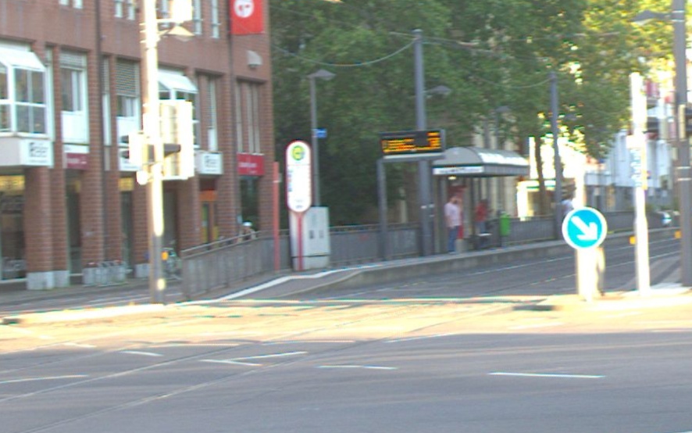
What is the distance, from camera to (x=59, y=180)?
234ft

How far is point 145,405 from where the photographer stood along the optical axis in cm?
2317

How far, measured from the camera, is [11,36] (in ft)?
222

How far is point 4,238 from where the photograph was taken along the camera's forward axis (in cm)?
6649

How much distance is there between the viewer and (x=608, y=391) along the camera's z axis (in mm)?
22040

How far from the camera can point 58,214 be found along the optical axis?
234 feet

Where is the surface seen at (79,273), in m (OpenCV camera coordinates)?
(-7.23, 1.53, 72.82)

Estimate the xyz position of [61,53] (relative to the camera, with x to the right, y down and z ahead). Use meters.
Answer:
(-7.55, -4.29, 71.36)

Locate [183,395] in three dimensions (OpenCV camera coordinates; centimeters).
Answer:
(-146, 160, 2413)

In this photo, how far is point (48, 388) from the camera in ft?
86.0

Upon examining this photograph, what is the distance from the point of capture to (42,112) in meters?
68.1

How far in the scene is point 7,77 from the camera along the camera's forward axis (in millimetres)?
67462
